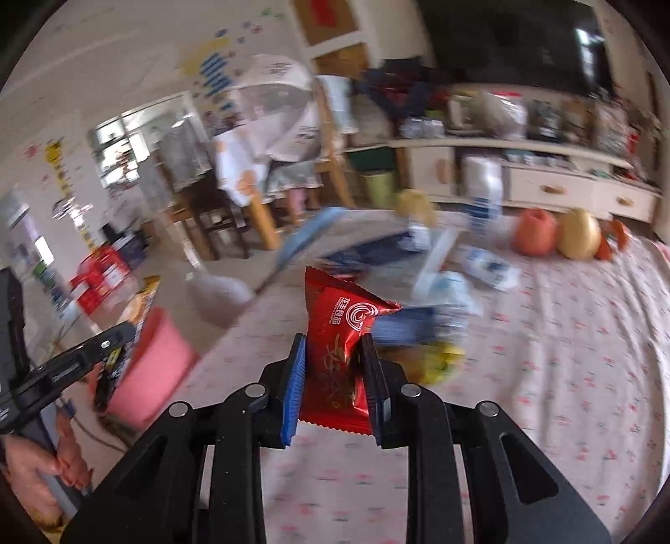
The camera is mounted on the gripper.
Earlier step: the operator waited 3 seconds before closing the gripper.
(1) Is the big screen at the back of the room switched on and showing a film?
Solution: No, it's dark
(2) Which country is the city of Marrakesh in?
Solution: Morocco
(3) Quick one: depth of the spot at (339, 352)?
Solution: 104 mm
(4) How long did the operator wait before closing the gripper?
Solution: The operator waited 3 seconds before closing the gripper.
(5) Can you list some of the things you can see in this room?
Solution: Red packet, gripper, television, drawers, chair, bottle, patterned tablecloth
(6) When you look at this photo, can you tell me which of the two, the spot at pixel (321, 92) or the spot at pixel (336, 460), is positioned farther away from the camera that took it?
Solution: The spot at pixel (321, 92)
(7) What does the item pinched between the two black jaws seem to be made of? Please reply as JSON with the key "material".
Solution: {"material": "plastic film"}
